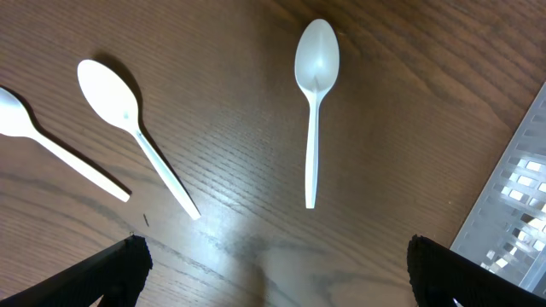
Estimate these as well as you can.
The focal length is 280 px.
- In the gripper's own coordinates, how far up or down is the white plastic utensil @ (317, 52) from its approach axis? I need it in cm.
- up 4.6 cm
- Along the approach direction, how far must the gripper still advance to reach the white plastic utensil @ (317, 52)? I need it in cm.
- 17.6 cm
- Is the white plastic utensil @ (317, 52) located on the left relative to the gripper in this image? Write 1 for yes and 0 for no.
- 0
